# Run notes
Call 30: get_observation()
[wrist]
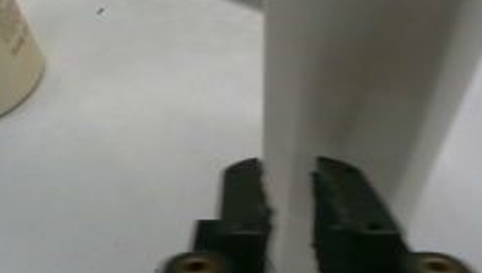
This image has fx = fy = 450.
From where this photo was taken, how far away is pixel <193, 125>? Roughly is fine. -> 230 millimeters.
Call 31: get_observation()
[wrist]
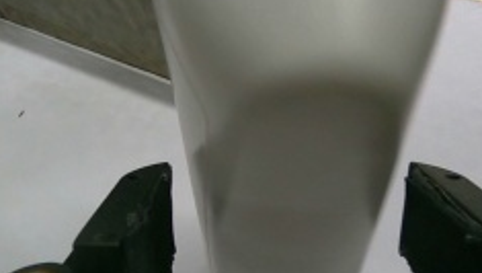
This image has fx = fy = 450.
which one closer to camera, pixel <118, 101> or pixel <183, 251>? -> Pixel <183, 251>.
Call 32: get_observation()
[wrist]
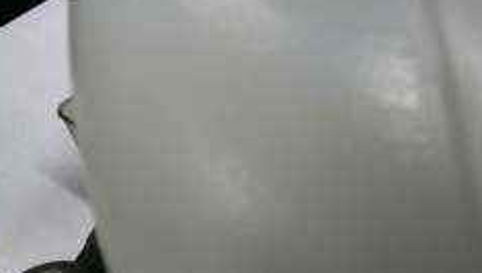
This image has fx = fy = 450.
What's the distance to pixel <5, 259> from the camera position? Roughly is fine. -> 337 millimeters.
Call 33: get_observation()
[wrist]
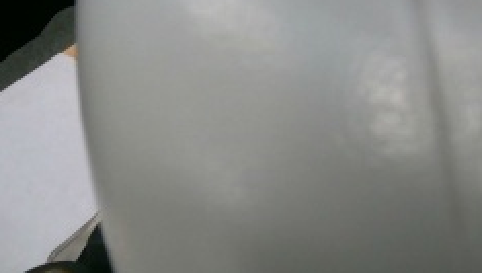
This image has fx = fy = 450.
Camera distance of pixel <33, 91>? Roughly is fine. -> 479 millimeters.
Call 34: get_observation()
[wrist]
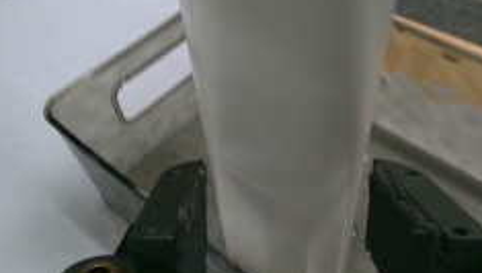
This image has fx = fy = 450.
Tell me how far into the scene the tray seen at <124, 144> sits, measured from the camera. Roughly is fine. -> 260 millimeters.
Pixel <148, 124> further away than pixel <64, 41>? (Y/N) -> N.
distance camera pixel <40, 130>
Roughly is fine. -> 308 millimeters.
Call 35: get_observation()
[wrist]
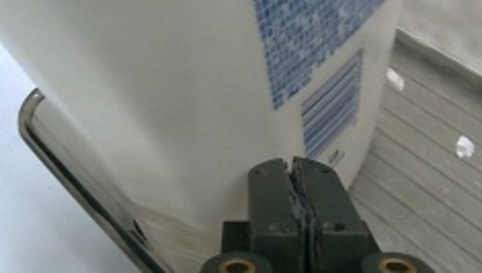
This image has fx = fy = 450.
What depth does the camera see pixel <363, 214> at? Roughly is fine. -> 165 millimeters.
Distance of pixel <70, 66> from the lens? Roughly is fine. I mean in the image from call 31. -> 347 millimeters.
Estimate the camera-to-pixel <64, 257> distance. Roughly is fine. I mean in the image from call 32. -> 339 millimeters.
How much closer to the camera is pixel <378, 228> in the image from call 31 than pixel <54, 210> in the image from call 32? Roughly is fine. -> 120 millimeters.
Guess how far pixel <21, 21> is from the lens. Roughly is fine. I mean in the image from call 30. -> 242 millimeters.
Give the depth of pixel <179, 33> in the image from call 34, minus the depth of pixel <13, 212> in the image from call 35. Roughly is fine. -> 61 millimeters.
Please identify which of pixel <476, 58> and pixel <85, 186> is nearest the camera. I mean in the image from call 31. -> Pixel <85, 186>.
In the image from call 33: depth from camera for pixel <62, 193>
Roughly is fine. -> 384 millimeters.
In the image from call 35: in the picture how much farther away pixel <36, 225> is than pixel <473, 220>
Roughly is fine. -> 24 millimeters.
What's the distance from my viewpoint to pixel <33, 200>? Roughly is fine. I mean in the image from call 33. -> 380 millimeters.
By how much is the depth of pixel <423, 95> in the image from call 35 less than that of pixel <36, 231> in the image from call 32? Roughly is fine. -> 163 millimeters.
